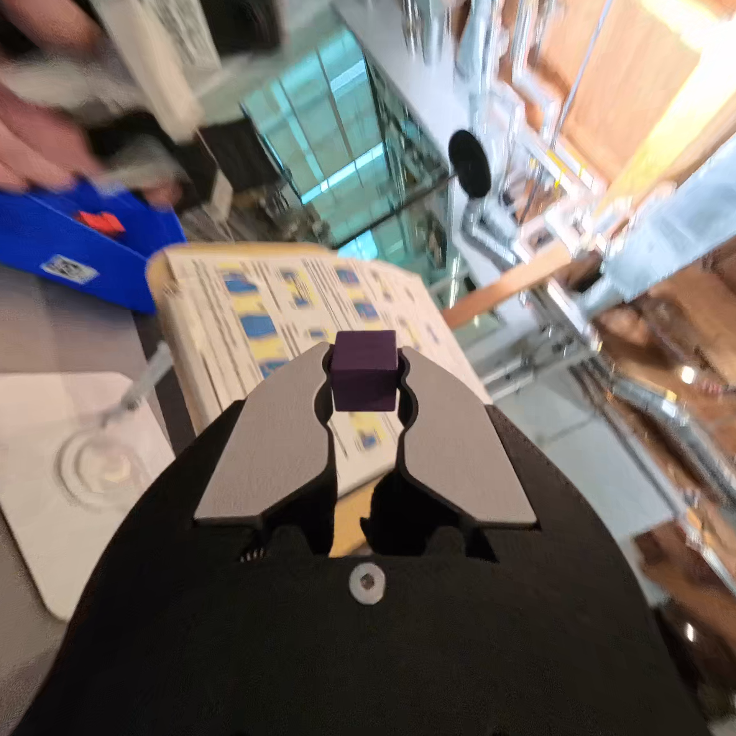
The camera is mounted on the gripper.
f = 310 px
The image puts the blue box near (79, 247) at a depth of 346mm.
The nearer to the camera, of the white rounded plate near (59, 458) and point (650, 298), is the white rounded plate near (59, 458).
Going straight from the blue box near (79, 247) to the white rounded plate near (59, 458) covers 230mm.
